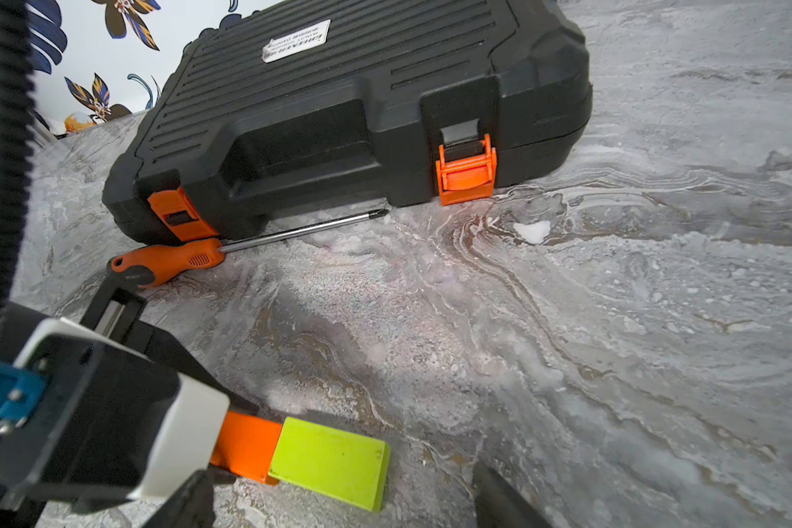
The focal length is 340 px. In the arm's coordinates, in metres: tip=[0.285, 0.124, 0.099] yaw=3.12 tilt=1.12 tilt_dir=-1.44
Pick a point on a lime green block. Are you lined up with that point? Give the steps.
Lime green block: at (332, 461)
Spot straight below the gripper: (403, 519)
Offset right in the image: about -0.032 m
Offset up in the image: about 0.023 m
Image right, in the arm's axes = (cos(yaw), sin(yaw)) = (cos(3.12), sin(3.12)) = (-1.000, 0.022)
Image up, in the arm's axes = (-sin(yaw), cos(yaw)) = (-0.022, -1.000)
Move = offset right * image right + offset up * image up = -0.032 * (-1.000, 0.022) + 0.023 * (-0.022, -1.000) = (0.031, -0.024) m
Goal = tip + move = (0.285, 0.124) + (0.031, -0.024) = (0.316, 0.100) m
Length of the move = sqrt(0.031^2 + (-0.024)^2) = 0.039 m
Lined up (within 0.02 m)? 0.039 >= 0.02, so no
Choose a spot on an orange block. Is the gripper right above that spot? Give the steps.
Orange block: at (248, 438)
Spot straight below the gripper: (403, 519)
Offset right in the image: about -0.083 m
Offset up in the image: about 0.037 m
Image right, in the arm's axes = (cos(yaw), sin(yaw)) = (cos(3.12), sin(3.12)) = (-1.000, 0.022)
Image up, in the arm's axes = (-sin(yaw), cos(yaw)) = (-0.022, -1.000)
Move = offset right * image right + offset up * image up = -0.083 * (-1.000, 0.022) + 0.037 * (-0.022, -1.000) = (0.082, -0.039) m
Goal = tip + move = (0.285, 0.124) + (0.082, -0.039) = (0.367, 0.085) m
Length of the move = sqrt(0.082^2 + (-0.039)^2) = 0.091 m
Lined up (within 0.02 m)? 0.091 >= 0.02, so no
